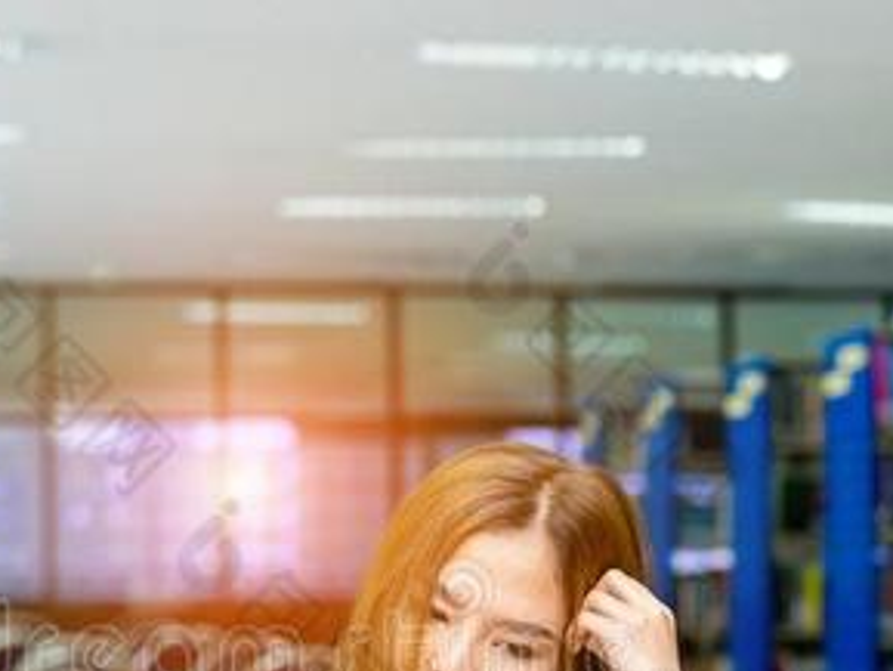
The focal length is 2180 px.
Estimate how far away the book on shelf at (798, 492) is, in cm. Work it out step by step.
Endpoints: (798, 460), (798, 533)
Physical size ≈ 28.7 cm
Size in pixels = 533 − 460 = 73 px
Distance from the camera = focal length × physical size ÷ size in pixels = 2180 × 28.7 ÷ 73 = 857.1 cm
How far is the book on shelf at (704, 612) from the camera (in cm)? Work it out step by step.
Endpoints: (702, 576), (702, 647)
Physical size ≈ 30.9 cm
Size in pixels = 647 − 576 = 71 px
Distance from the camera = focal length × physical size ÷ size in pixels = 2180 × 30.9 ÷ 71 = 948.8 cm
